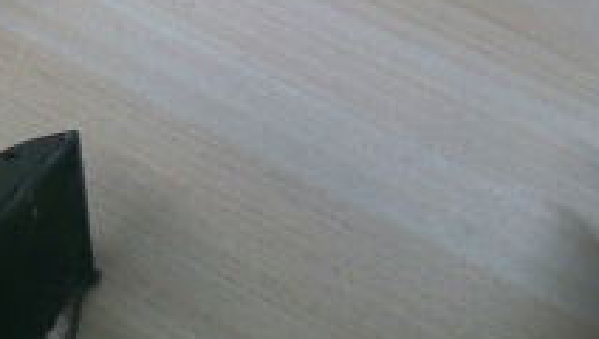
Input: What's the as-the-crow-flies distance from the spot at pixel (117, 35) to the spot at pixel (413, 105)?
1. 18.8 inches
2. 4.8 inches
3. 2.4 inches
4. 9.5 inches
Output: 3.
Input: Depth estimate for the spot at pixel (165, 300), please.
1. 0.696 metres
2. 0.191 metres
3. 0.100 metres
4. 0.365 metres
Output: 3.
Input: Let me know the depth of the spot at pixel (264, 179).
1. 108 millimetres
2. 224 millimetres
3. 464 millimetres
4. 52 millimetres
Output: 1.
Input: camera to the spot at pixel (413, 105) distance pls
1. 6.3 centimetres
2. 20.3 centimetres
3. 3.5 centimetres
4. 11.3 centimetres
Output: 4.
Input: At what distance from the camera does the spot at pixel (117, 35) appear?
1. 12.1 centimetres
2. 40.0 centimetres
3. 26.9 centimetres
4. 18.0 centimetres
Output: 1.
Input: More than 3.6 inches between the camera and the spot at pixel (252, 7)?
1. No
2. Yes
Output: 2.
